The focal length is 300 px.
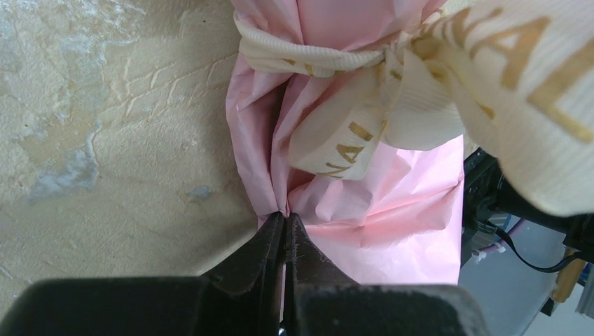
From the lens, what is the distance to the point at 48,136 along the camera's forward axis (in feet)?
0.313

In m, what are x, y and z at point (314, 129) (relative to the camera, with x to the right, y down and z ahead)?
(0.005, -0.015, 0.110)

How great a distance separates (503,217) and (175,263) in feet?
1.065

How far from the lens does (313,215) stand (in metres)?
0.143

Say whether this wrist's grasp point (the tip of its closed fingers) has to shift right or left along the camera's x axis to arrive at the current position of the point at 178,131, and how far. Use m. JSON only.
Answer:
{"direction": "left", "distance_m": 0.040}

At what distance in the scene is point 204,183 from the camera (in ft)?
0.431

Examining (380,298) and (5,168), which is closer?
(380,298)

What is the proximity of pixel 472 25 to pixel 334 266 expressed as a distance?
2.59 inches

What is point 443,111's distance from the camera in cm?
7.9

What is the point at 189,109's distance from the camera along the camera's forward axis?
0.388ft

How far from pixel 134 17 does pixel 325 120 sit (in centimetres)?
7.3

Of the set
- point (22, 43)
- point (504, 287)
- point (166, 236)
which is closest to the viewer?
point (22, 43)

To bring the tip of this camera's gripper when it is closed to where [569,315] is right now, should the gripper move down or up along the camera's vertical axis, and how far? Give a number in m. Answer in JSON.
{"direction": "down", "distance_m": 0.498}

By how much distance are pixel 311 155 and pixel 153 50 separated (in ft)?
0.220

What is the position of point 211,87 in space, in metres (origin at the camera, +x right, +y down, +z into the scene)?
(-0.036, -0.034, 0.121)

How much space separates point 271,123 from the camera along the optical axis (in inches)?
5.09

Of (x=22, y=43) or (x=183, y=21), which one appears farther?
(x=183, y=21)

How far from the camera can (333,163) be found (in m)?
0.114

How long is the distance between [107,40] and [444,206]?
172mm

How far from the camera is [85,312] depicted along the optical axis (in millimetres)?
31

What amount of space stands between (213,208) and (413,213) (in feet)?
0.342

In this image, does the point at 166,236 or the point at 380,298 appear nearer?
the point at 380,298

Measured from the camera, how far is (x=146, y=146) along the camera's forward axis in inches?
4.46

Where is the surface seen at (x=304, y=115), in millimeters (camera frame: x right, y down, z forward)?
(1, -21, 116)

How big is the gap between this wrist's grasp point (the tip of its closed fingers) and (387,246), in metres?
0.053

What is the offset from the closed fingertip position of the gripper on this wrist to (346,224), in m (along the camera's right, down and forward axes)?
(0.031, 0.003, 0.004)

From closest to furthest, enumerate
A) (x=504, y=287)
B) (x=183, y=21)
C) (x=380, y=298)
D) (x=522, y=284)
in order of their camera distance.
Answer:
(x=380, y=298) → (x=183, y=21) → (x=504, y=287) → (x=522, y=284)
